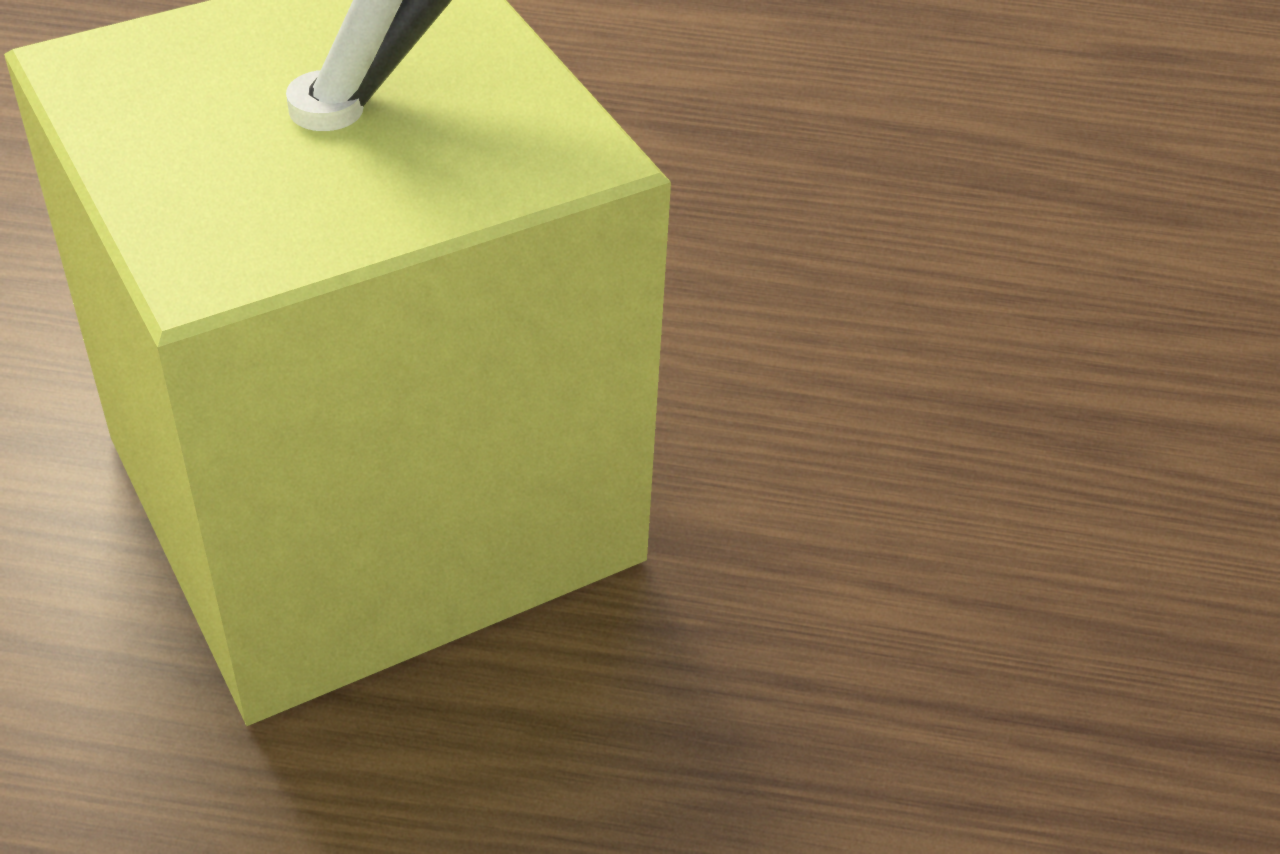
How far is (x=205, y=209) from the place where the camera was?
0.365 metres

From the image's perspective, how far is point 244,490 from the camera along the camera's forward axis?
37.7cm

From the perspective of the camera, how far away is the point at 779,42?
2.196ft

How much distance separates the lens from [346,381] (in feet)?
1.215

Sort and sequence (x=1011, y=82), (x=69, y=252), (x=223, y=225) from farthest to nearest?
(x=1011, y=82) → (x=69, y=252) → (x=223, y=225)

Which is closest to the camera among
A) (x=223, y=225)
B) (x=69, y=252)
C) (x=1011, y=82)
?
(x=223, y=225)

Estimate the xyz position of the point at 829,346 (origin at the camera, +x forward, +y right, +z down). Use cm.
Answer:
(54.7, 6.2, -2.6)

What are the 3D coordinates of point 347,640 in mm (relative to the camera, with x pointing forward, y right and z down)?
(432, -76, 55)

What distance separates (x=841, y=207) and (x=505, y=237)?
0.839 ft

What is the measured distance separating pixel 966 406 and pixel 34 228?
32.1 centimetres

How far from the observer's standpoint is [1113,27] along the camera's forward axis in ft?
2.252

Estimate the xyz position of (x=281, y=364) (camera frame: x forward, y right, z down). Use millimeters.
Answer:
(357, -77, -13)

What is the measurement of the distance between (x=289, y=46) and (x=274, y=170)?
0.049 meters

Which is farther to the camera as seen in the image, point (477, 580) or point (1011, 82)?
point (1011, 82)

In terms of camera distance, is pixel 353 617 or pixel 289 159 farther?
pixel 353 617

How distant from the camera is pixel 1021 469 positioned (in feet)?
1.679

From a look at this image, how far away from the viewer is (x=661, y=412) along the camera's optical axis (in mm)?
523

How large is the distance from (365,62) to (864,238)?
0.252 metres

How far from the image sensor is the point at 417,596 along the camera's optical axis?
1.428ft

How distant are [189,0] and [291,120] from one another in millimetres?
320

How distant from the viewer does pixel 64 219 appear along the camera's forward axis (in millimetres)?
411
